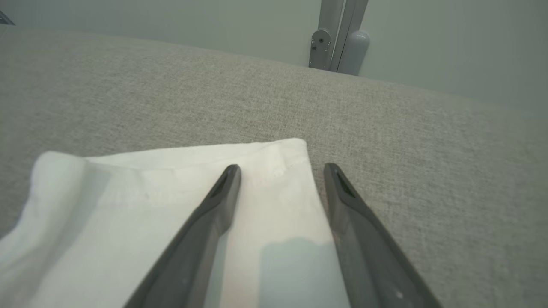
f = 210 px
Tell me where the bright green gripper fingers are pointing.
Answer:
The fingers are dark, not green; they point up toward the cloth's top edge.
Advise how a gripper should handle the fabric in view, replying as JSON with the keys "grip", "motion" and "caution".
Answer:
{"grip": "pinch a fold gently between both fingers", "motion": "lift slowly and keep the fabric from dragging", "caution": "avoid pulling hard, since it may stretch or slip"}
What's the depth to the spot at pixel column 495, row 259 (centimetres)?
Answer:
9.3 centimetres
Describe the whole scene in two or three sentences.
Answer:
A piece of white fabric lies on a grey-beige textured surface, with two dark gripper fingers reaching in over it from the bottom of the view. Behind the surface is a plain pale background with a grey metal fixture near the top.
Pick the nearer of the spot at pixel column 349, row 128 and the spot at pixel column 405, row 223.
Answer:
the spot at pixel column 405, row 223
